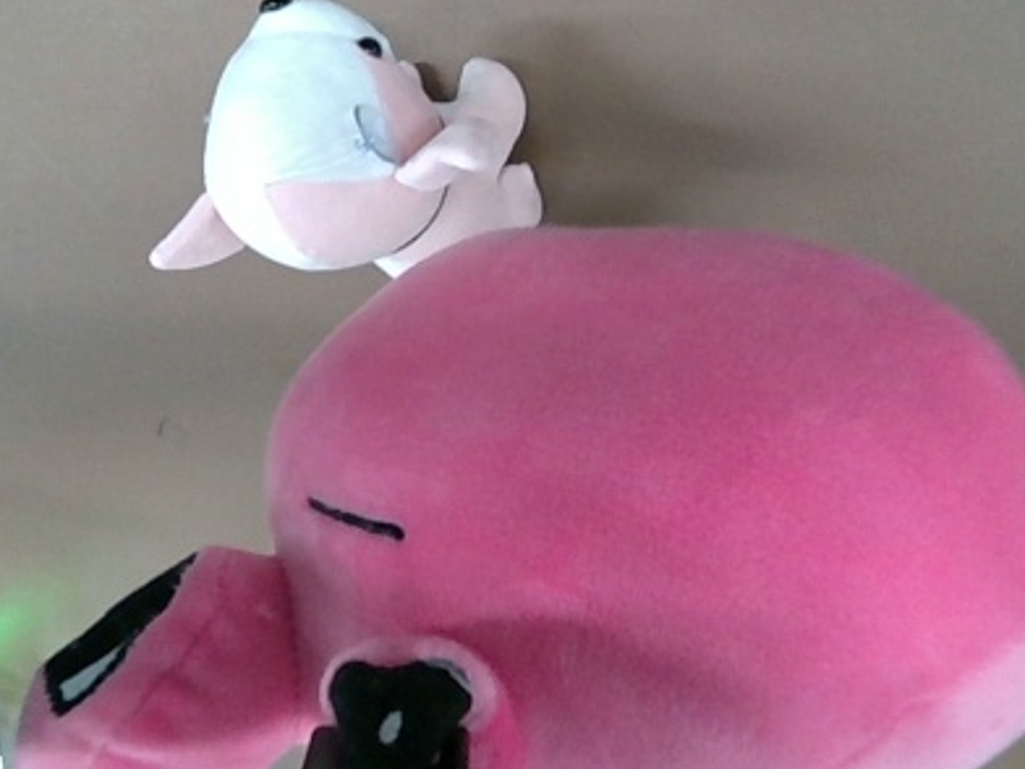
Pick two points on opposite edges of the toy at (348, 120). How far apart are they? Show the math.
Actual span ~ 10.4 cm
Edges: (345, 264), (351, 13)
Span in the image = sqrt((351 - 345)**2 + (264 - 13)**2) = 251 px
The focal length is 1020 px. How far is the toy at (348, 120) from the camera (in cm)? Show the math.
Distance from the camera = focal length * actual span / span in the image = 1020 * 10.4 / 251 = 42.3 cm
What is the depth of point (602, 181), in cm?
52.3
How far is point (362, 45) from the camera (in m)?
0.414
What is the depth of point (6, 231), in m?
0.730
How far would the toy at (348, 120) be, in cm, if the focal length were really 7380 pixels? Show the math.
Distance from the camera = focal length * actual span / span in the image = 7380 * 10.4 / 251 = 305.8 cm
